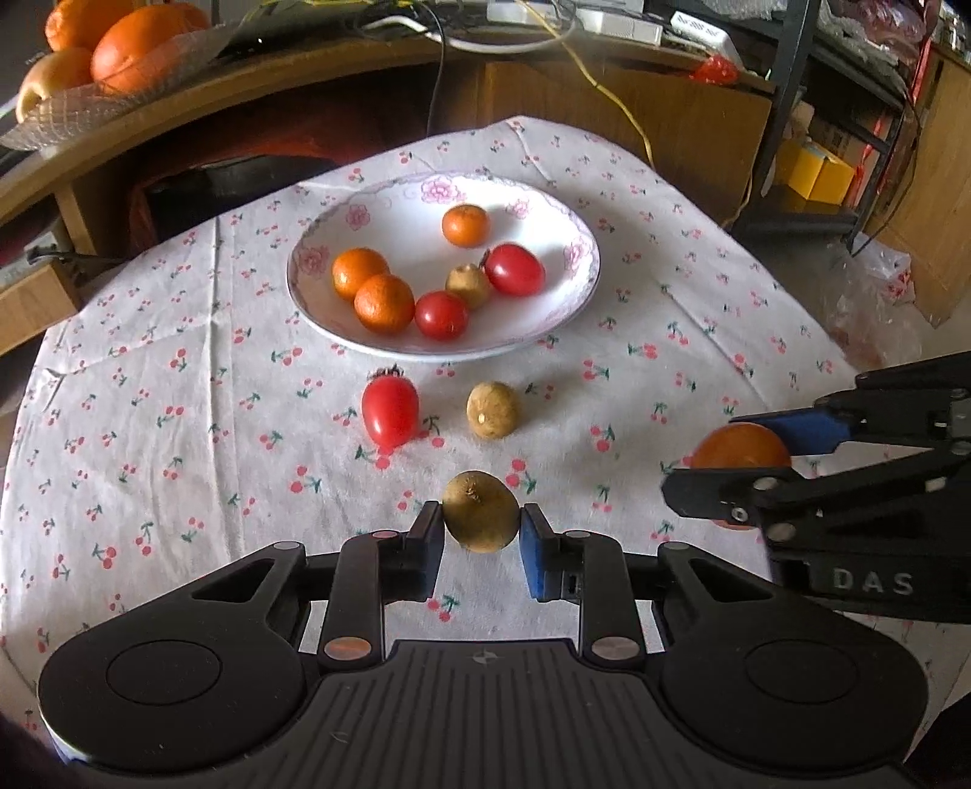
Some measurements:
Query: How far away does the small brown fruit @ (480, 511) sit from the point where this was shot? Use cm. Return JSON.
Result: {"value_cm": 14.5}
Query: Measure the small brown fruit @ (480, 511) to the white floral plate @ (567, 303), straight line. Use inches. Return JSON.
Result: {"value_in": 5.4}
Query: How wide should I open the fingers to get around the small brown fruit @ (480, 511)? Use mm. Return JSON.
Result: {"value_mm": 29}
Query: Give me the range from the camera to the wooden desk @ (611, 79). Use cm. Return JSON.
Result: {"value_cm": 37.2}
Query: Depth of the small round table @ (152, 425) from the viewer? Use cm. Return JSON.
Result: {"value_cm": 21.0}
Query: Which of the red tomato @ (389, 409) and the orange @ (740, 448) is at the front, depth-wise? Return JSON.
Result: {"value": "orange"}
